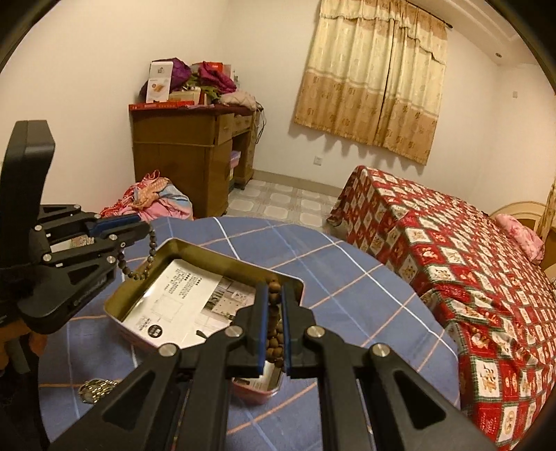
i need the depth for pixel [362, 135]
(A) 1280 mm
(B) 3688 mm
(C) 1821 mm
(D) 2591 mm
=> C
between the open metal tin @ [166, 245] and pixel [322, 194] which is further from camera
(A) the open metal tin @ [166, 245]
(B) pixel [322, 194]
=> B
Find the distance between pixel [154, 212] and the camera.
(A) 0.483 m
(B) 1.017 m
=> B
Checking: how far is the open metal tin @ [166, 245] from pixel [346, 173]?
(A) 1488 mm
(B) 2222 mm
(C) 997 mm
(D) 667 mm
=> B
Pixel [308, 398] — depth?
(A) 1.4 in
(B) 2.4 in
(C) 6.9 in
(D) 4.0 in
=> C
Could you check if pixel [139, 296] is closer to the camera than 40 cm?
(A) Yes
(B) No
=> A
